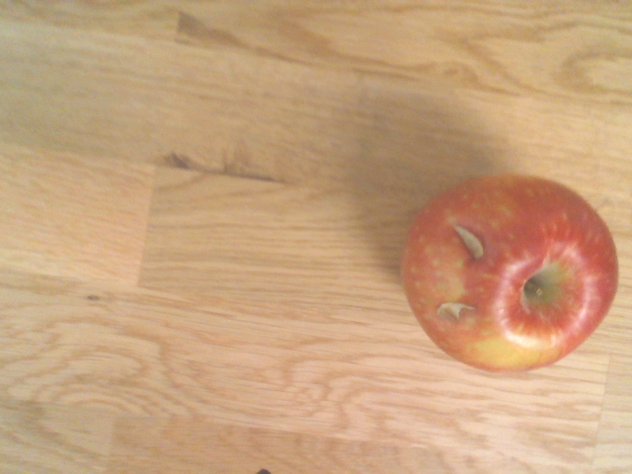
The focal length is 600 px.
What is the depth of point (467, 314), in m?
0.204
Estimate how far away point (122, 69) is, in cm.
24.7
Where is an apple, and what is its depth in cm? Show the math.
Position in the image: (510, 271)
Opposite edges: (510, 175), (510, 369)
Apparent size = 369 - 175 = 194 px
Physical size ≈ 6.9 cm
Depth = focal length × physical size / apparent size = 600 × 6.9 / 194 = 21.3 cm
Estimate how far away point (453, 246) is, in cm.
20.6
